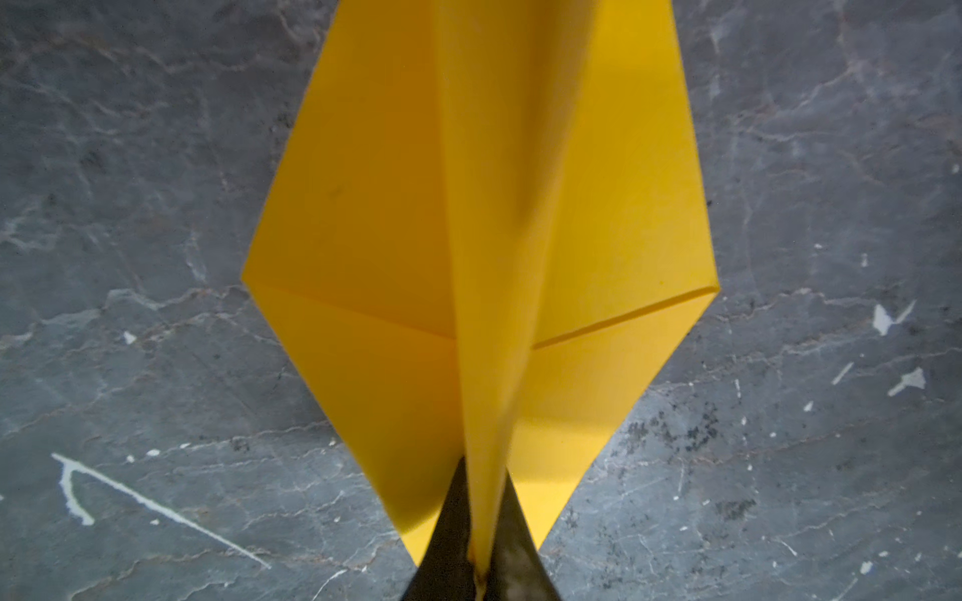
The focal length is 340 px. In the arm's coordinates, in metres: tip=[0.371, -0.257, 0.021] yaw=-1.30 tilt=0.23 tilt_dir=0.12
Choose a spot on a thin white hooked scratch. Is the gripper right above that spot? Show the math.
Thin white hooked scratch: pixel (138, 497)
Spot straight below the gripper: (475, 454)
Gap right in the picture: about -0.103 m
Gap up in the picture: about -0.012 m
Picture right, in the arm's axes = (cos(yaw), sin(yaw)) = (cos(-1.30), sin(-1.30)) = (0.267, -0.964)
Picture up, in the arm's axes = (-sin(yaw), cos(yaw)) = (0.964, 0.267)
Move = gap right * picture right + gap up * picture up = -0.103 * (0.267, -0.964) + (-0.012) * (0.964, 0.267) = (-0.039, 0.096) m
Goal = tip + move = (0.371, -0.257) + (-0.039, 0.096) = (0.332, -0.161) m
Length of the move = sqrt((-0.039)^2 + 0.096^2) = 0.104 m
Lined up (within 0.02 m)? 0.104 >= 0.02, so no
